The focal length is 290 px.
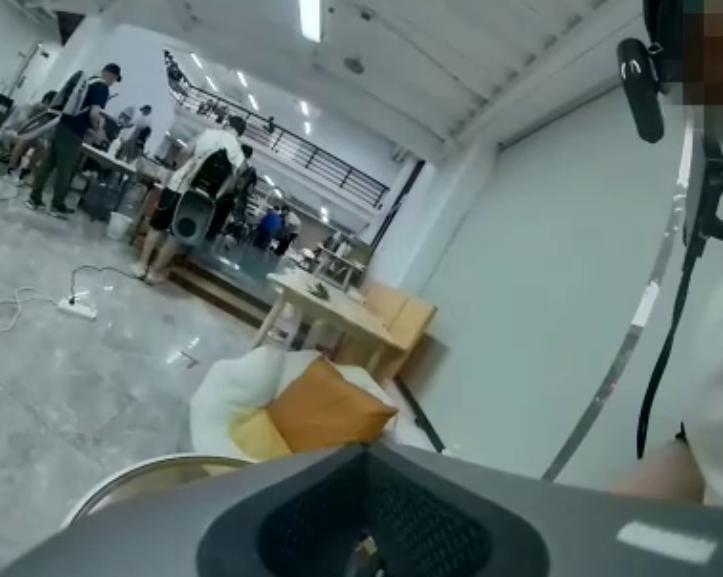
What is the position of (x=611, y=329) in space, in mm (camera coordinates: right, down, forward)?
(770, 116, 719)

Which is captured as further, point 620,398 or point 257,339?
point 257,339

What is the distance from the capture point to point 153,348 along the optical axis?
146.5 cm

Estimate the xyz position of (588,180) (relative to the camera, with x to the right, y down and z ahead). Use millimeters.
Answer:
(1064, -527, 1122)

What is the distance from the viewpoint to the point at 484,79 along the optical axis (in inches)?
81.59

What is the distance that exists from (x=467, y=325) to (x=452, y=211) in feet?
4.063

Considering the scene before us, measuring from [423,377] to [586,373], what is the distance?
999mm

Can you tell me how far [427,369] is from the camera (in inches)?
64.56

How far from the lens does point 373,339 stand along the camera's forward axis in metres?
1.442

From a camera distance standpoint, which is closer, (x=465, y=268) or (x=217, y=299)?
(x=465, y=268)

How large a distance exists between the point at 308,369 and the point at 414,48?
2.730 m

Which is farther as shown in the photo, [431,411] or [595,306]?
[431,411]

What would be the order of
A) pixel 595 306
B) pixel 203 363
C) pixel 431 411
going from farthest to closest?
pixel 203 363, pixel 431 411, pixel 595 306

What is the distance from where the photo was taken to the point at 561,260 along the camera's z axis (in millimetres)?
1079

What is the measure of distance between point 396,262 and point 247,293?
5.331 ft

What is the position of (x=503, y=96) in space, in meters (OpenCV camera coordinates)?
(1.112, -1.537, 1.933)

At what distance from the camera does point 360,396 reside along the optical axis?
1056mm

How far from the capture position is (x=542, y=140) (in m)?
1.739

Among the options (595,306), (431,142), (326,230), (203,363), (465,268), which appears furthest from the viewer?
(326,230)

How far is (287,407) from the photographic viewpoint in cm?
114.4

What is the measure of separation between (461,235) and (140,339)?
2360 mm

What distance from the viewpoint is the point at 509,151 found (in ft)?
7.146

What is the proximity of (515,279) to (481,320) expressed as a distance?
0.882ft
